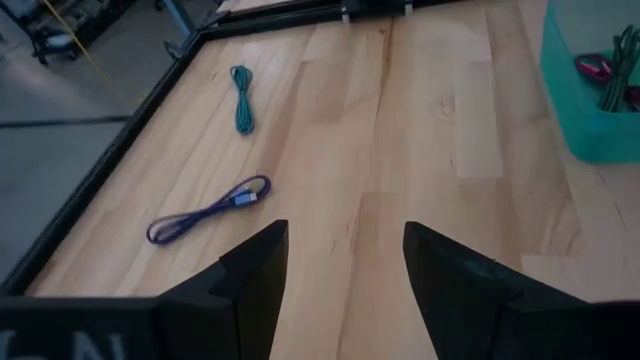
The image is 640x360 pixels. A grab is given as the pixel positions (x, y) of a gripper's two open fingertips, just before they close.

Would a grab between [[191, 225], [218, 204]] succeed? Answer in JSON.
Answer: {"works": false, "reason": "too_narrow"}

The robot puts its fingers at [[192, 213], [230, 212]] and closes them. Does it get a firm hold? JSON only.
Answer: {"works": false, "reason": "slips"}

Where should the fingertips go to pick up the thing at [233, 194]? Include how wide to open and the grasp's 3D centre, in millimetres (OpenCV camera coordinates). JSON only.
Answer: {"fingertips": [[206, 197], [216, 229]], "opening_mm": 52, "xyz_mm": [-129, 35, 376]}

